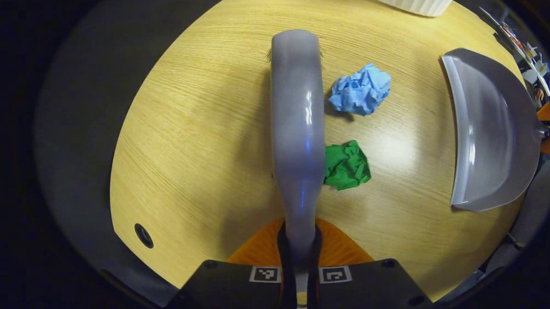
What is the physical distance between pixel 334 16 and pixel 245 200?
30.1 cm

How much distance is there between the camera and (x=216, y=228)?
17.8cm

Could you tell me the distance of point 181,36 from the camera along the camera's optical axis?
242 mm

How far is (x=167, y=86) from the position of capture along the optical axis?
22.1cm

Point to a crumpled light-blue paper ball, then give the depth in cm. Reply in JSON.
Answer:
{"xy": [360, 92], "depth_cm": 13.0}

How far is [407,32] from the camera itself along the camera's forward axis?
14.4cm

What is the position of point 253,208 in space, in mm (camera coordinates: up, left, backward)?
(-60, 22, -170)

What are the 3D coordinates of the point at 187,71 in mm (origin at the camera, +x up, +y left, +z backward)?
(133, 137, -215)

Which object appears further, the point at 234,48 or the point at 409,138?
the point at 234,48

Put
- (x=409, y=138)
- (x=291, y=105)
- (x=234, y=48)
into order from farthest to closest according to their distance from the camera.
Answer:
(x=234, y=48) > (x=409, y=138) > (x=291, y=105)

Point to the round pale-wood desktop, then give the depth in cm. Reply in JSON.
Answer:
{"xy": [211, 122], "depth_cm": 19.1}

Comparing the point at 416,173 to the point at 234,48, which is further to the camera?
the point at 234,48

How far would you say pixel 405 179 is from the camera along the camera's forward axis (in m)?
0.138

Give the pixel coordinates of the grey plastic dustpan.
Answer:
(491, 130)

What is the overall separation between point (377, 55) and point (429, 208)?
0.211 metres

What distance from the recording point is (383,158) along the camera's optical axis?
0.146 meters

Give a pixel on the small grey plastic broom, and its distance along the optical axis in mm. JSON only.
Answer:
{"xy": [297, 122], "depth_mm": 98}

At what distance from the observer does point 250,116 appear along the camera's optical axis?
18.1 centimetres

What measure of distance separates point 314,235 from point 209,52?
0.922 ft

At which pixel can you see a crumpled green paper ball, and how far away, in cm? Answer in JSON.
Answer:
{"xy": [346, 165], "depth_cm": 13.5}

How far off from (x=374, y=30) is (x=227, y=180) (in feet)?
0.937

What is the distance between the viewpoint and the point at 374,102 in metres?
0.127
